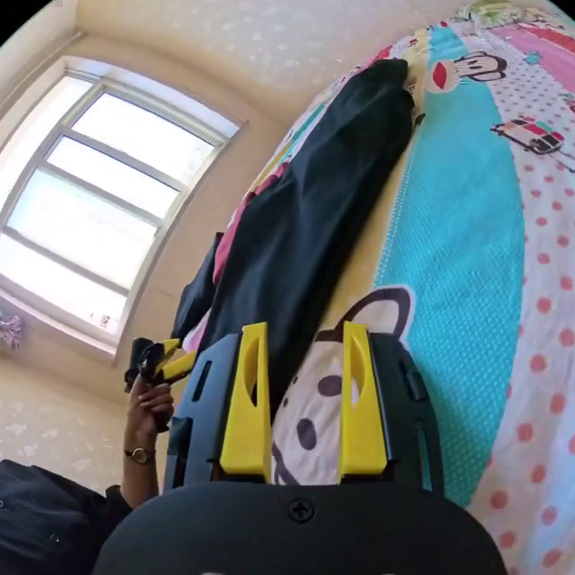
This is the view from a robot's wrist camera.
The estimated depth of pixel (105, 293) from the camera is 136.0 cm.
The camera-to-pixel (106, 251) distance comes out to 137.9 cm.
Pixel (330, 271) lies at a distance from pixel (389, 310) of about 7.9 cm.
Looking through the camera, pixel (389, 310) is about 14.8 cm away.
